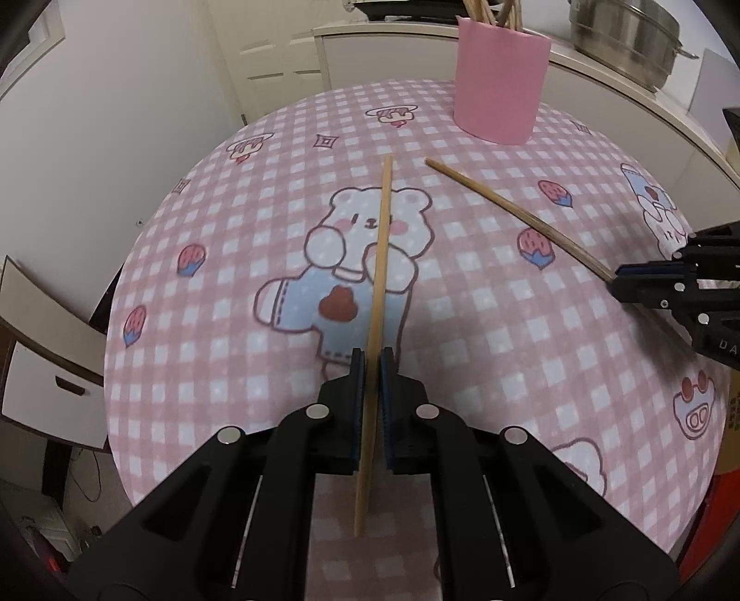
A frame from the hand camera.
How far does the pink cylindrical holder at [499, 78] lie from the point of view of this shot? Roughly 16.4 cm from the viewpoint.
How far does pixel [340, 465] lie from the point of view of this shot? Roughly 6.2 cm from the viewpoint.
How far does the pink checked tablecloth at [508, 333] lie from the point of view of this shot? Roughly 13.0 cm from the viewpoint.
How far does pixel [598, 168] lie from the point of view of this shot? Roughly 19.6 cm from the viewpoint.
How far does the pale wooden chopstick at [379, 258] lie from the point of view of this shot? Roughly 16.0 cm from the viewpoint.
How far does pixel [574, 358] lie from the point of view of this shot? Roughly 11.7 cm from the viewpoint.
